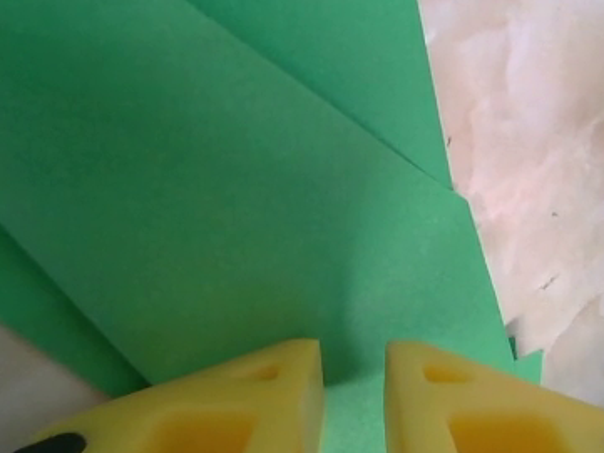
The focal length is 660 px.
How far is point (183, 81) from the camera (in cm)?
7.2
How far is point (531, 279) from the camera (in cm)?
12.5
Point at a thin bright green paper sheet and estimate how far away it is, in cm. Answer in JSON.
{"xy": [214, 214], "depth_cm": 7.8}
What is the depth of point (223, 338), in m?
0.082
